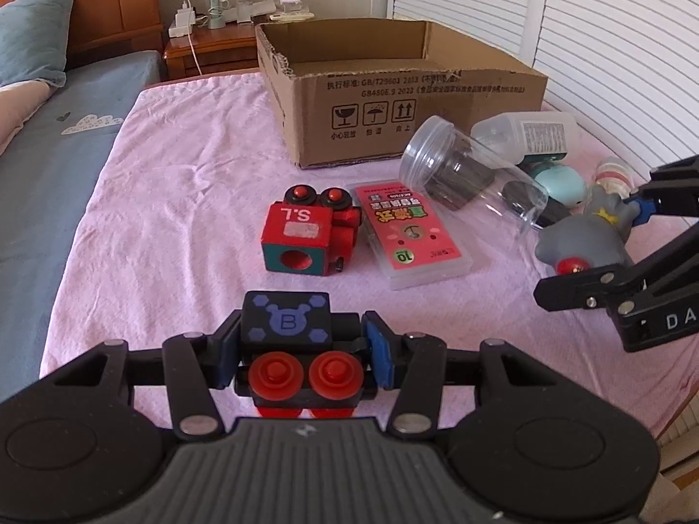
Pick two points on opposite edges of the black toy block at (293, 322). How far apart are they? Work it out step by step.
Physical span ≈ 3.4 cm
Edge pixels: (240, 327), (331, 319)
Apparent span = √((331 - 240)² + (327 - 319)²) = 91 px
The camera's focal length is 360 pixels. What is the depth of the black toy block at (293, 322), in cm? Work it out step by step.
Depth = focal length · physical span / apparent span = 360 · 3.4 / 91 = 13.5 cm
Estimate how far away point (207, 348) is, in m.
0.101
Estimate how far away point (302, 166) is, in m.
0.277
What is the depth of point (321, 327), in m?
0.129
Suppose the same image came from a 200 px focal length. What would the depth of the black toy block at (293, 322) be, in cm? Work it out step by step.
Depth = focal length · physical span / apparent span = 200 · 3.4 / 91 = 7.5 cm
